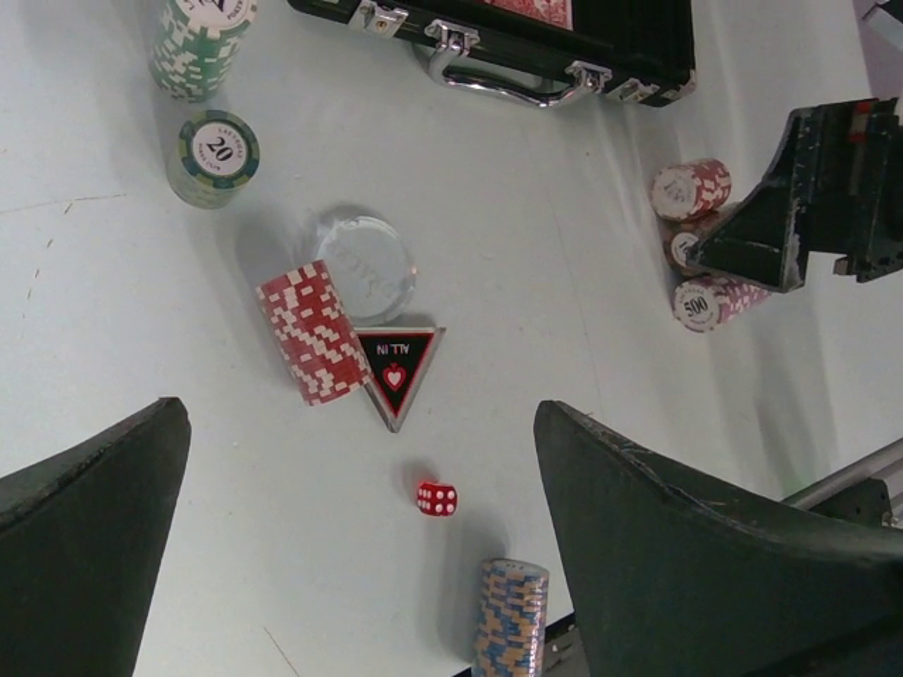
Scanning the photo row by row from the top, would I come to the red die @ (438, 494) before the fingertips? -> No.
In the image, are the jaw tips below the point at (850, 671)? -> No.
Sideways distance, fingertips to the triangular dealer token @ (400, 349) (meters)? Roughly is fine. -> Right by 0.02 meters.
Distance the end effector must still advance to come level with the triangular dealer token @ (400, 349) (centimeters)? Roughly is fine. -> ~14 centimeters.
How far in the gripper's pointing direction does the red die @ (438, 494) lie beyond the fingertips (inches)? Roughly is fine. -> ~3 inches.
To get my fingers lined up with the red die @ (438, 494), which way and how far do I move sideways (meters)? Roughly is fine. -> Right by 0.04 meters.
